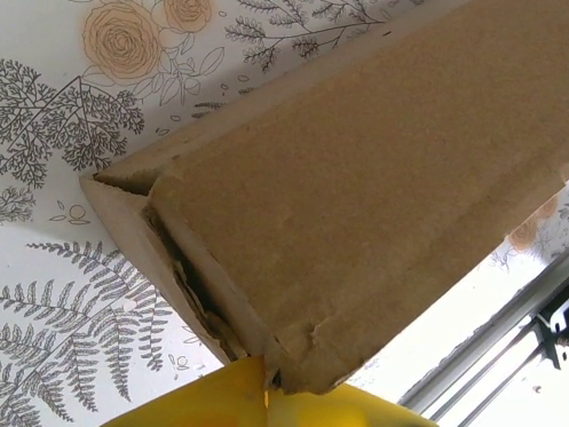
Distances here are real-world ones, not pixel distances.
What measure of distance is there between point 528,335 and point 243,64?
365 mm

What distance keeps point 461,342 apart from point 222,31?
309 mm

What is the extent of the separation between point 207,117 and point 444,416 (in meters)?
0.319

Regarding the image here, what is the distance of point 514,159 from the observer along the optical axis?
112 mm

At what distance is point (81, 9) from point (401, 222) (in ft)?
0.658

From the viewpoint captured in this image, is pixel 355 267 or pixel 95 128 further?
pixel 95 128

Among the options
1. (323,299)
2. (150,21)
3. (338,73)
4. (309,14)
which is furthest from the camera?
(309,14)

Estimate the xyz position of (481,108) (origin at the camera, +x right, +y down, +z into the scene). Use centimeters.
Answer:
(5.0, -2.7, 11.7)

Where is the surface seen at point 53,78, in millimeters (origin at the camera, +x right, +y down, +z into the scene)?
(-113, -66, 211)

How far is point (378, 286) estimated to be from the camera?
88 mm

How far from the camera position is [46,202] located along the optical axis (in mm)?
214

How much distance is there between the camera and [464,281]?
0.374 metres

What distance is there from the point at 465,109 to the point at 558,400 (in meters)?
0.473

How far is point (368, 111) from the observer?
0.105 meters

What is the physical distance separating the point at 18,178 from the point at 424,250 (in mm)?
195

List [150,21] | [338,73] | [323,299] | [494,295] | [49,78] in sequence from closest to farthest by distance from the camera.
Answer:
[323,299]
[338,73]
[49,78]
[150,21]
[494,295]

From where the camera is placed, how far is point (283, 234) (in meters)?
0.087

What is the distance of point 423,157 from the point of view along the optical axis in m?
0.104

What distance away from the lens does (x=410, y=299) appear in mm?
89

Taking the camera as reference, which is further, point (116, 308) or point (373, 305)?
point (116, 308)

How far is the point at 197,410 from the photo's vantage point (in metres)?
0.071

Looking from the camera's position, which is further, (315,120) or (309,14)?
(309,14)

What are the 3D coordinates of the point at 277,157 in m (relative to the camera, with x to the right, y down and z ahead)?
(-0.002, -0.012, 0.093)
